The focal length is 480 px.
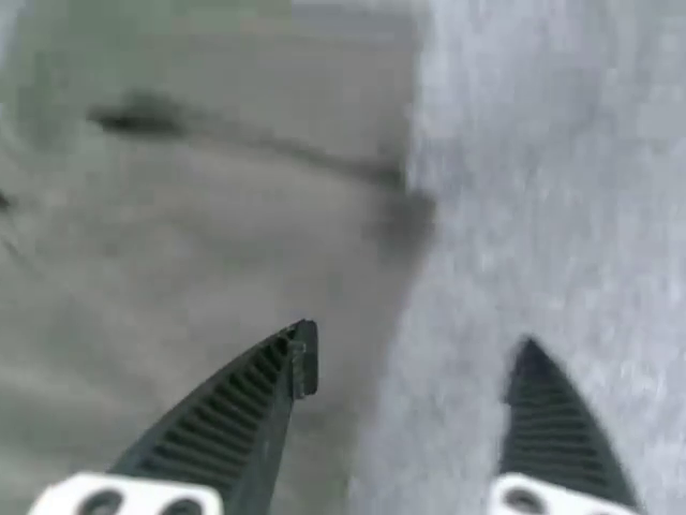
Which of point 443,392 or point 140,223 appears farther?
point 443,392

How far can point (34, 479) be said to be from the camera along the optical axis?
19.1 centimetres

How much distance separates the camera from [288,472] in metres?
0.20

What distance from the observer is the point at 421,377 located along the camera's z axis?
0.635 feet

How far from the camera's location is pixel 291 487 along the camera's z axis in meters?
0.20

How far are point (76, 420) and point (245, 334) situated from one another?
0.07 metres

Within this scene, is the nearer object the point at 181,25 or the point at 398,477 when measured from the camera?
the point at 181,25

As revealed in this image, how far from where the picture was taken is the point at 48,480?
192mm

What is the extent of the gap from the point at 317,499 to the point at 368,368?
63mm

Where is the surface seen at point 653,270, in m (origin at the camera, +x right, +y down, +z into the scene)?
(0.117, 0.005, 0.190)

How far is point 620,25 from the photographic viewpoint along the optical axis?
0.536 feet

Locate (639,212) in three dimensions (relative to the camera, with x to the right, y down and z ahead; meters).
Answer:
(0.107, -0.017, 0.183)

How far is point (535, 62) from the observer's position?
165mm

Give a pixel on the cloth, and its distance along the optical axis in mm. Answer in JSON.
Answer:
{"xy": [161, 215], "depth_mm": 169}

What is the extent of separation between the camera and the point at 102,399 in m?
0.18

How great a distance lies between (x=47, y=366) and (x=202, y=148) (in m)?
0.10

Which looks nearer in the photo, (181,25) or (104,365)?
(181,25)
